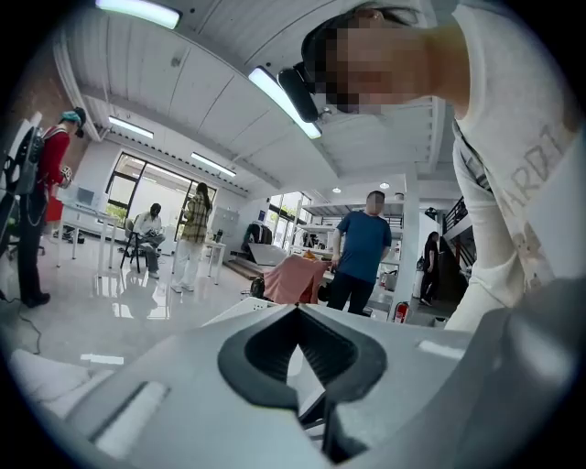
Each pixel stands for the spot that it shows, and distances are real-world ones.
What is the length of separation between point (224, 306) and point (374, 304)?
2378mm

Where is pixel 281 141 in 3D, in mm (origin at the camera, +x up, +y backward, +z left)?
(1828, -2376, 254)

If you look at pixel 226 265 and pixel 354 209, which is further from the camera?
pixel 226 265

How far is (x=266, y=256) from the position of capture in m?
4.746

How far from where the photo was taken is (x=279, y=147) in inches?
101.33

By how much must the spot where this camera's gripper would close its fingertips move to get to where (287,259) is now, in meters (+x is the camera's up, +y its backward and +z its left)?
(-0.197, -1.276, 0.085)

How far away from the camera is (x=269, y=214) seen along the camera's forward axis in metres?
5.945

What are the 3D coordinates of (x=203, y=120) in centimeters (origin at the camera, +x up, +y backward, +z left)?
(218.2, -187.3, 172.3)

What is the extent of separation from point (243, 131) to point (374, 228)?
2.787 metres

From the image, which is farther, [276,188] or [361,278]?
[276,188]

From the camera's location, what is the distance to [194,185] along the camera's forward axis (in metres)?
4.058

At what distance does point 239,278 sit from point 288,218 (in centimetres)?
385.0

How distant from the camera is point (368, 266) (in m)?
1.259

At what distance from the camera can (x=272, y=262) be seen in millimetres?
4676

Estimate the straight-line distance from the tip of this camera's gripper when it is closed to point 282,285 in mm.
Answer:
1406

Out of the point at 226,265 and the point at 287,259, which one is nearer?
the point at 287,259

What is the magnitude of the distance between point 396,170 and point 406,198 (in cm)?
63.7

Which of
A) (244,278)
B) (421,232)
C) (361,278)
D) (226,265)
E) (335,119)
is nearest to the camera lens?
(361,278)

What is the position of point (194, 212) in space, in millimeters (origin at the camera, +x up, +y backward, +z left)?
(326, -1677, 1406)

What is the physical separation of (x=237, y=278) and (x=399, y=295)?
331.9cm

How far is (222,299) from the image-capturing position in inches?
72.48

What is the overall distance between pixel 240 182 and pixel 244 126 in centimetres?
277.2

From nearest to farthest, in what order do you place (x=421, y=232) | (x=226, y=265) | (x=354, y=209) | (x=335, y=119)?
(x=335, y=119), (x=354, y=209), (x=226, y=265), (x=421, y=232)

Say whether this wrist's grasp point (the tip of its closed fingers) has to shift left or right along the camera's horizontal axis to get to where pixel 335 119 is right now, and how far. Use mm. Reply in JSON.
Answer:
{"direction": "right", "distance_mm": 604}

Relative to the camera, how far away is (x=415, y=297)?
2744mm

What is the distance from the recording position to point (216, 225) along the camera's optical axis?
4.120 m

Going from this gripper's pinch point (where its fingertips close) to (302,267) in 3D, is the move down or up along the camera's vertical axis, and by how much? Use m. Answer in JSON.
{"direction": "down", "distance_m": 0.272}
